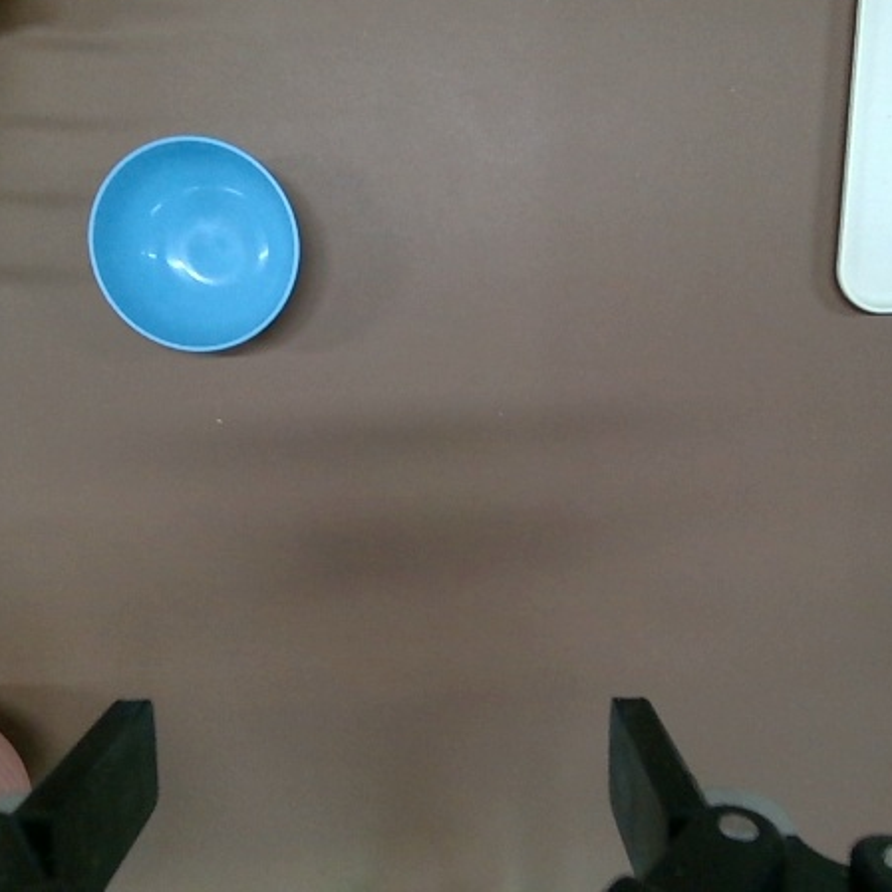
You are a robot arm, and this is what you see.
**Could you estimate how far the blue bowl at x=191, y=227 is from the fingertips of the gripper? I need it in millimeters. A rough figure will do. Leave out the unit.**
432

